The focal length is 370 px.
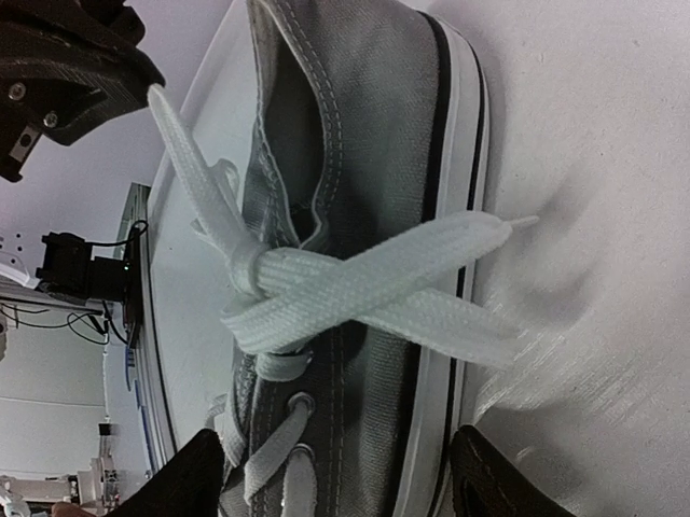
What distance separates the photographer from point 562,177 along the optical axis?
0.088 meters

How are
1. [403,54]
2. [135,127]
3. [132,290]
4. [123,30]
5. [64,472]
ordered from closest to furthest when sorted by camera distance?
[403,54] → [123,30] → [132,290] → [135,127] → [64,472]

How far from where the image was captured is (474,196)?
103mm

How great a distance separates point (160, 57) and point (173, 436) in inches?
19.85

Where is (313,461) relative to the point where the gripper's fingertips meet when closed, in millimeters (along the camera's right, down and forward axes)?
(-9, 7, 2)

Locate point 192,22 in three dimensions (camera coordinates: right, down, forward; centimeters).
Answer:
(-21.0, -34.4, 43.6)

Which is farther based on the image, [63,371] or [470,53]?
[63,371]

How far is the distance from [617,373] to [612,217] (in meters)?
0.039

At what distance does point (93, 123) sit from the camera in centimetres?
10.9

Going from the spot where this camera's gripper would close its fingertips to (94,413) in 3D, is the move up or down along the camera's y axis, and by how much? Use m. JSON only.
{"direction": "down", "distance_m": 0.715}

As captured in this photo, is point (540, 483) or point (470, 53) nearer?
point (540, 483)

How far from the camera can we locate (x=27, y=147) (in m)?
0.122

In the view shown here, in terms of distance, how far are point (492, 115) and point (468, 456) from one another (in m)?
0.101

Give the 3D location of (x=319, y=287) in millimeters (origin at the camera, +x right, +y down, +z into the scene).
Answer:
(-4, 6, 78)

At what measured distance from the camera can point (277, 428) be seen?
0.313ft

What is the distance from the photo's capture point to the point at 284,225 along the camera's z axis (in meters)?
0.095

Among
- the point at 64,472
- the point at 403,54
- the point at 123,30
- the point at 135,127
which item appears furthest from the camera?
the point at 64,472

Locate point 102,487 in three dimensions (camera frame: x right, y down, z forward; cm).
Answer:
(-61.8, 60.3, 71.7)

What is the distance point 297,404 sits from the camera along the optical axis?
0.097 m

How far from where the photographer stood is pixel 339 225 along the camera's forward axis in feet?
0.322

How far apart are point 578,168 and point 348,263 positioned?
0.224 feet

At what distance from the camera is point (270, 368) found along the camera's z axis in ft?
0.300

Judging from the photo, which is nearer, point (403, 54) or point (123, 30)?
point (403, 54)

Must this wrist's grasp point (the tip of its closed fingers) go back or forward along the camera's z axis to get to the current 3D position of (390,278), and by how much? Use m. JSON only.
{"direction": "back", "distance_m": 0.019}

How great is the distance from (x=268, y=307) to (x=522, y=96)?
9.8cm

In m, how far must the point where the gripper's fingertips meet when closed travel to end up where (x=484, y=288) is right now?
0.060

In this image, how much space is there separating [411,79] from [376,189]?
0.034 meters
